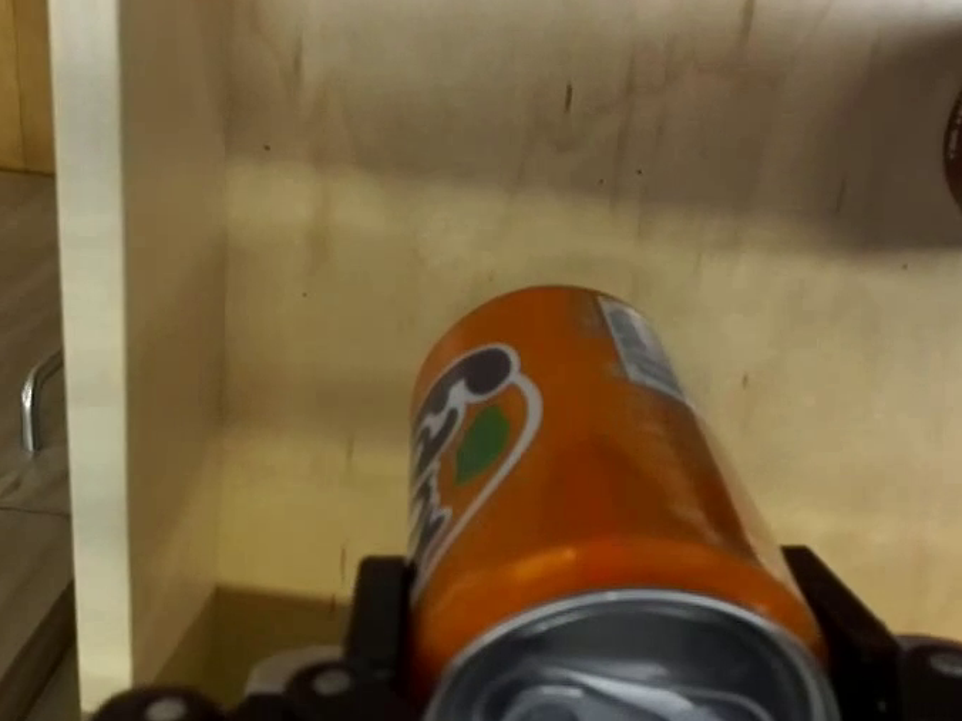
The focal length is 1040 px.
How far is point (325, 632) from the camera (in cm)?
34.1
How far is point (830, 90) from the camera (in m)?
0.260
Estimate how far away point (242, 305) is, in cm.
30.1
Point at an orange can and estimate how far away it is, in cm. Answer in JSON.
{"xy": [615, 634], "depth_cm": 12.7}
